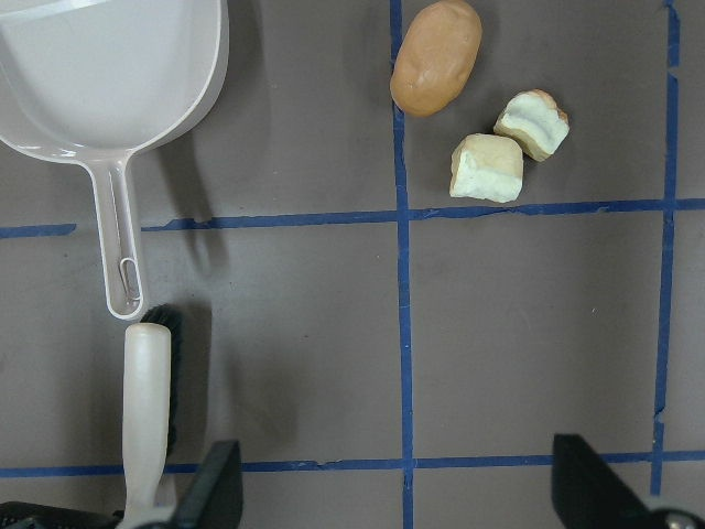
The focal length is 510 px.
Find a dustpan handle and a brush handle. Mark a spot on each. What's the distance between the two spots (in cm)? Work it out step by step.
Dustpan handle: at (118, 225), depth ~ 39.7 cm
Brush handle: at (148, 341), depth ~ 42.7 cm
Gap in the image plane ~ 9.5 cm
Depth gap = 42.7 - 39.7 = 3.0 cm
Total distance = sqrt(gap in the image plane**2 + depth gap**2) = sqrt(9.5**2 + 3.0**2) = 10.0 cm
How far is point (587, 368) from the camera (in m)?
0.474
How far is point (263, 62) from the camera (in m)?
0.448
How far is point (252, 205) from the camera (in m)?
0.465
